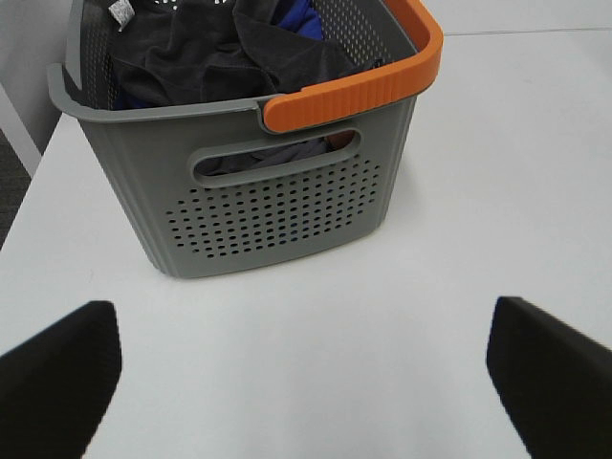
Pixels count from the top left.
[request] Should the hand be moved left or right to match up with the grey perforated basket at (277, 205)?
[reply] left
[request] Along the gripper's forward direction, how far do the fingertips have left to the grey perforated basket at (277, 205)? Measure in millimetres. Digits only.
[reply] 239
